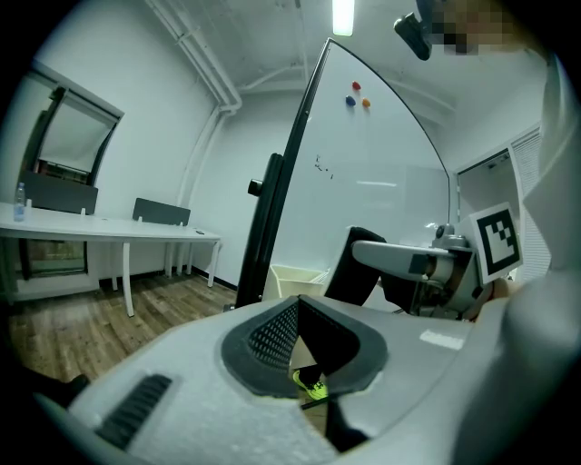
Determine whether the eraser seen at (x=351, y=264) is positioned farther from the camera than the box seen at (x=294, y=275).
no
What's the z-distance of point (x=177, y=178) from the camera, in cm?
about 149.9 cm
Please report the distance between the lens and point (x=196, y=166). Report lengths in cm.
about 170.1 cm
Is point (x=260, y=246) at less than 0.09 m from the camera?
no
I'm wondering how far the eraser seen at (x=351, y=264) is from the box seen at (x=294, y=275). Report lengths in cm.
about 10.1 cm
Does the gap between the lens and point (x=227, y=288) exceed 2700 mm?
no
